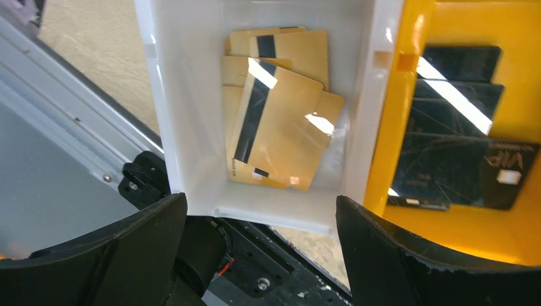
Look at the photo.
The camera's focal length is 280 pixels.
How distant is the tan credit card at (299, 46) from the gripper fingertips in cm?

10.9 cm.

With 10 cm more along my pointing direction, would I still be short of the white bin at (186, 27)? Write 1 for yes and 0 for no.

0

How far should you strafe to line up with the white bin in cm?

4.4 cm left.

